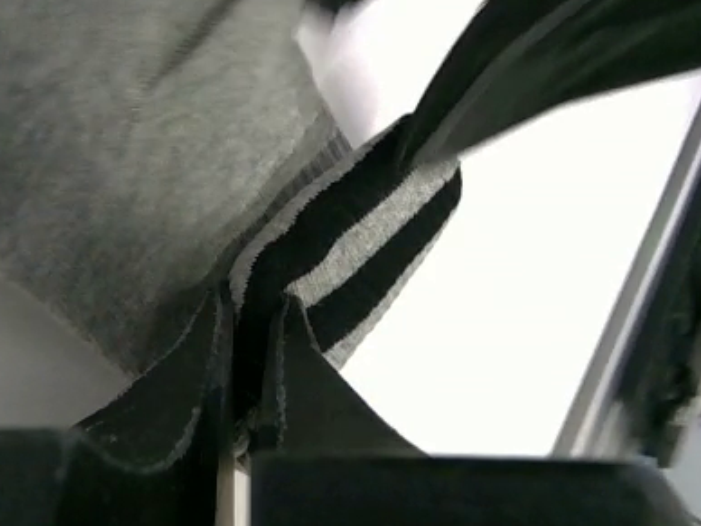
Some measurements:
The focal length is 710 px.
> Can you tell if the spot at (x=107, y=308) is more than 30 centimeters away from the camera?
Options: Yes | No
No
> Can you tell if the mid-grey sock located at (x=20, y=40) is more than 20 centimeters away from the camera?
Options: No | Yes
No
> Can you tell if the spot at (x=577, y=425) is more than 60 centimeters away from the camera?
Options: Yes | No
No
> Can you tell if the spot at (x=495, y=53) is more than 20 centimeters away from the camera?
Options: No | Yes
No
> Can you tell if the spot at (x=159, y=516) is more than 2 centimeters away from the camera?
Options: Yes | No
Yes
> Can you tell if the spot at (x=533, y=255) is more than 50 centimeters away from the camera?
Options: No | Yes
No
